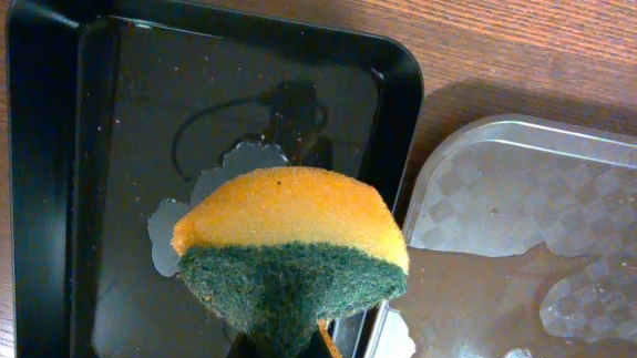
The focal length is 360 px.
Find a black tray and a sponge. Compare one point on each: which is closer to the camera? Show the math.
Black tray: at (116, 73), depth ≈ 20.0 cm
Sponge: at (288, 244), depth ≈ 6.8 cm
Depths: 6.8 < 20.0
Closer: sponge
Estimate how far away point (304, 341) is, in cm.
7.2
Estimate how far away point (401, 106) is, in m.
0.182
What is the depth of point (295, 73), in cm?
19.8
